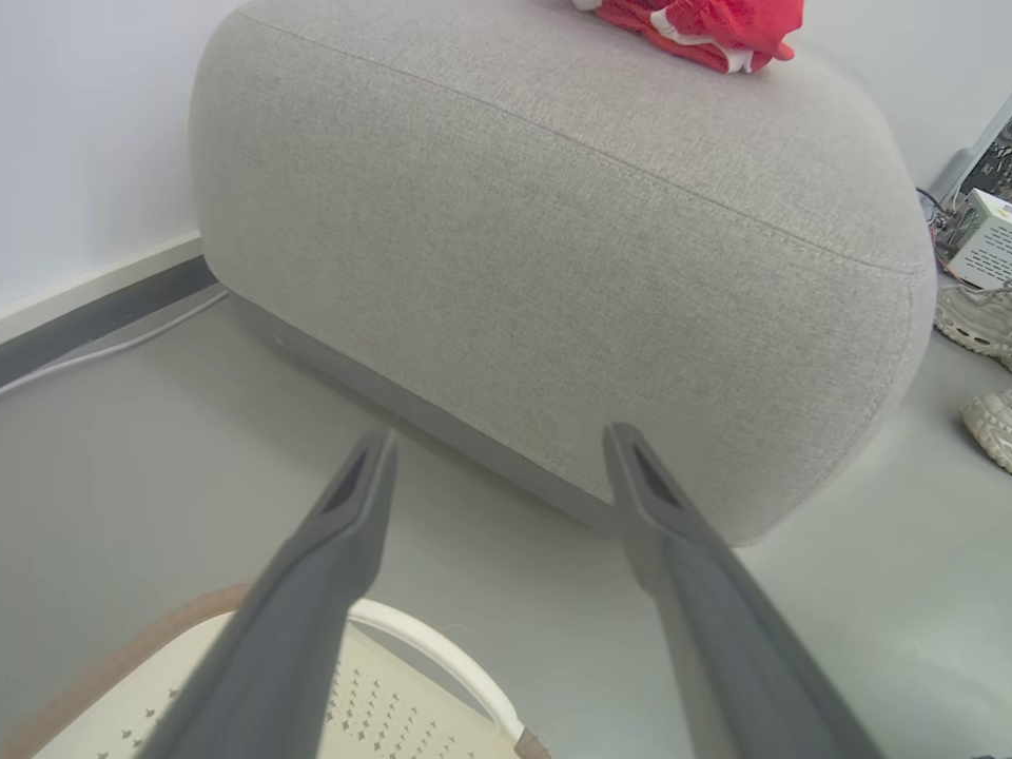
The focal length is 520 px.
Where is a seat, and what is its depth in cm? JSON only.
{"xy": [572, 242], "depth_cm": 29.9}
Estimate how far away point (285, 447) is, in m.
0.50
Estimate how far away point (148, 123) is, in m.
0.48
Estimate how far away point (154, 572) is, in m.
0.39
